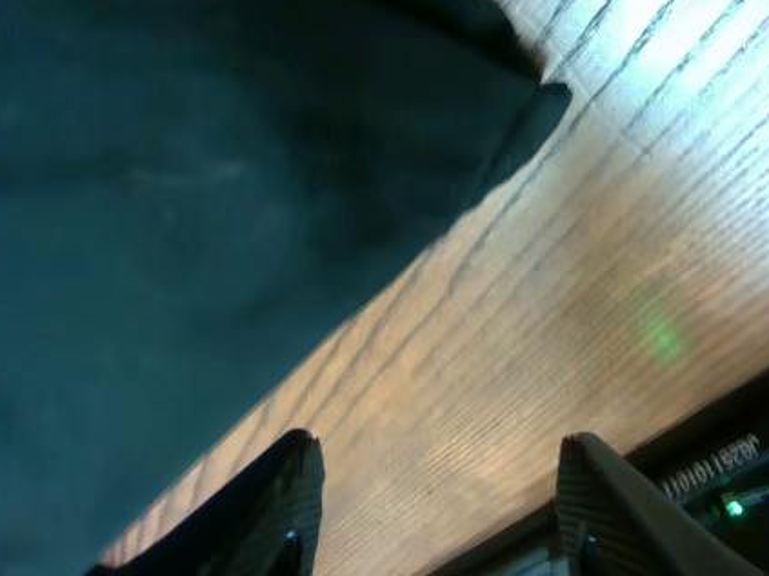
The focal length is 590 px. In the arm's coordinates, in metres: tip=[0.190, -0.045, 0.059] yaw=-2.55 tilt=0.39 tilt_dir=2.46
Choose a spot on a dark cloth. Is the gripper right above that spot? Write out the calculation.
Dark cloth: at (195, 111)
Where the gripper would land: (407, 203)
Offset right in the picture ≈ -0.041 m
Offset up in the picture ≈ 0.026 m
Picture right, in the arm's axes = (cos(yaw), sin(yaw)) = (cos(-2.55), sin(-2.55)) = (-0.830, -0.558)
Picture up, in the arm's axes = (-sin(yaw), cos(yaw)) = (0.558, -0.830)
Move = offset right · picture right + offset up · picture up = -0.041 · (-0.830, -0.558) + 0.026 · (0.558, -0.830) = (0.049, 0.001) m
Goal = tip + move = (0.190, -0.045) + (0.049, 0.001) = (0.239, -0.044) m
Length of the move = √(0.049² + 0.001²) = 0.049 m
Lined up (within 0.02 m)? 0.049 ≥ 0.02, so no
